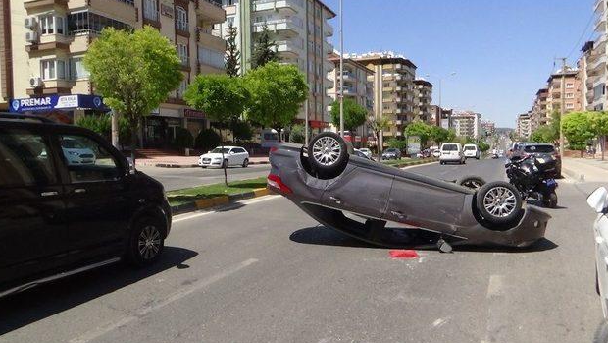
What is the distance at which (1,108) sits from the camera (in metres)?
44.6

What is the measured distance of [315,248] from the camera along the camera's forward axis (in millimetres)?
7880

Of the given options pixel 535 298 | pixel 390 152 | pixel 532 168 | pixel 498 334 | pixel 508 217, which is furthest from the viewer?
pixel 390 152

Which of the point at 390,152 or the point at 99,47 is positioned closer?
the point at 99,47

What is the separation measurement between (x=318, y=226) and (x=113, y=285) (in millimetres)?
4511

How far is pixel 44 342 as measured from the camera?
4.31 meters

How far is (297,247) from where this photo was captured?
797cm

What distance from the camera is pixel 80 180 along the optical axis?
5711 millimetres

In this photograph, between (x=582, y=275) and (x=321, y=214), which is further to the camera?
(x=321, y=214)

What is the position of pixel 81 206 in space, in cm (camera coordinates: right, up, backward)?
(-233, -37, -562)

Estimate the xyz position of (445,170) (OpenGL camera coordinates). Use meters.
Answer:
(8.50, 0.06, -32.06)

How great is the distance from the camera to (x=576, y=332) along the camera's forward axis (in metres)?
4.36

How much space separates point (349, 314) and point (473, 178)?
5.17m

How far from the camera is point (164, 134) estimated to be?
161ft

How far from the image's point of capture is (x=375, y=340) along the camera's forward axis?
424 centimetres

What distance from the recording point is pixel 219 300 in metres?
5.36

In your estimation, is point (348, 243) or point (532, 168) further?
point (532, 168)

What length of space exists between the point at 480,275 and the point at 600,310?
4.88 feet

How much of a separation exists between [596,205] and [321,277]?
3059mm

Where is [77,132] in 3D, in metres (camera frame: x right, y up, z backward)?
(-2.53, 0.44, -5.98)

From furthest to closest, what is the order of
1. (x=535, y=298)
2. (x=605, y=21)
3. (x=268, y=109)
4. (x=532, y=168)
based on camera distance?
(x=605, y=21) → (x=268, y=109) → (x=532, y=168) → (x=535, y=298)

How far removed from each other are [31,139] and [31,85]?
1624 inches

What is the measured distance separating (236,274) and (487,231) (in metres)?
3.49
